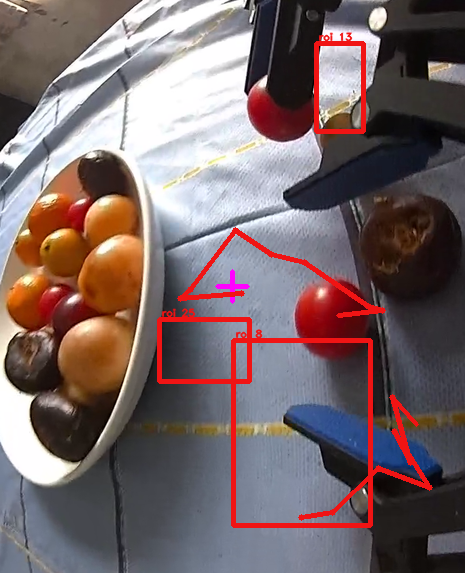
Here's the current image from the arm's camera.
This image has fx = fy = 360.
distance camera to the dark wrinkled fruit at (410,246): 4.6 inches.
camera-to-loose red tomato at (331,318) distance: 4.9 inches.
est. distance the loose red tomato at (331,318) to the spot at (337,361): 1.2 inches.
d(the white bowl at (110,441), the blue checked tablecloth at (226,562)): 3.5 inches.
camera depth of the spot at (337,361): 5.7 inches.
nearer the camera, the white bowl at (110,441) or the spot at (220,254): The white bowl at (110,441).
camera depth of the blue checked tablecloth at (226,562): 5.6 inches.
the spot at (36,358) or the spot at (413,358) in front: The spot at (413,358).
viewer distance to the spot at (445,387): 4.5 inches.
